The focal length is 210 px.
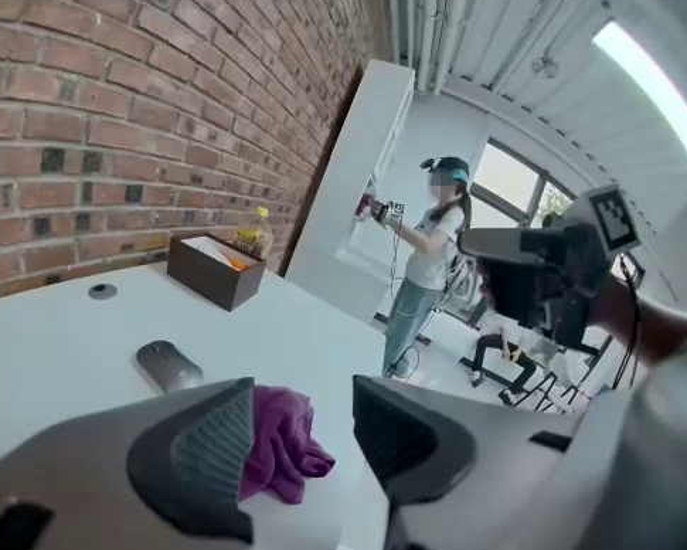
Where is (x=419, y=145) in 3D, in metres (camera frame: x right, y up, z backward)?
(0.867, 1.389, -2.098)

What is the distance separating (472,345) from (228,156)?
9.944ft

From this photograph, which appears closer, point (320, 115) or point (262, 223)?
point (262, 223)

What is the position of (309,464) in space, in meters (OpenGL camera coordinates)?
(-0.030, -0.219, -0.196)

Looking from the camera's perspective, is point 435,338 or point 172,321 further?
point 435,338

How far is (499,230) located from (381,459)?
0.21 m

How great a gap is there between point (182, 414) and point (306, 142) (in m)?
1.10

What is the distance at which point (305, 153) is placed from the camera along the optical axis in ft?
3.13

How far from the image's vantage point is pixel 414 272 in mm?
1239

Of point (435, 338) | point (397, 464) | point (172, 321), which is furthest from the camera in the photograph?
point (435, 338)

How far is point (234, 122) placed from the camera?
477 millimetres

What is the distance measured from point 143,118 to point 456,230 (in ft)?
4.32

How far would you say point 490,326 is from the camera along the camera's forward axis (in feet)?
8.27

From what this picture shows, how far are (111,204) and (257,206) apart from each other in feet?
1.83

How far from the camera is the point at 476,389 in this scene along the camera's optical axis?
206.6cm

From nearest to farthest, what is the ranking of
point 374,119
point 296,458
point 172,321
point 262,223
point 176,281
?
point 296,458
point 172,321
point 176,281
point 262,223
point 374,119

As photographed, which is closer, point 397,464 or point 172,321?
point 397,464

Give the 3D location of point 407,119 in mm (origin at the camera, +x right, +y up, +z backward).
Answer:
(754, 1687, -2047)

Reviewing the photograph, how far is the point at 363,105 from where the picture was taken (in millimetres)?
1001

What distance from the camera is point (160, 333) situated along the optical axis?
0.26 m

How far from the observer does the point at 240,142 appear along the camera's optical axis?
0.54 meters

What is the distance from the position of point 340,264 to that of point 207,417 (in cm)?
117.6

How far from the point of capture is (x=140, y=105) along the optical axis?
22.7 centimetres
